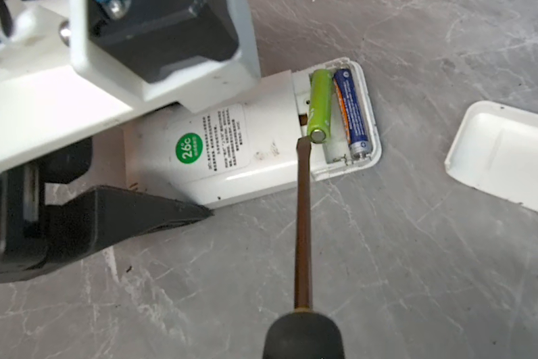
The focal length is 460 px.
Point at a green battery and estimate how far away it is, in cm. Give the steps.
Position in the image: (323, 80)
Edge pixels: (318, 143), (322, 69)
Size in the image = sqrt((322 - 318)**2 + (143 - 69)**2) = 74 px
True size ~ 3.6 cm
Distance = focal length * true size / size in the image = 460 * 3.6 / 74 = 22.4 cm
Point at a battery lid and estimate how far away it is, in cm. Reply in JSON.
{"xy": [521, 155], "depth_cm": 19.6}
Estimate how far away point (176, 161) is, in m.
0.232
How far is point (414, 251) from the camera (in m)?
0.194
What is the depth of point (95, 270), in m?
0.239
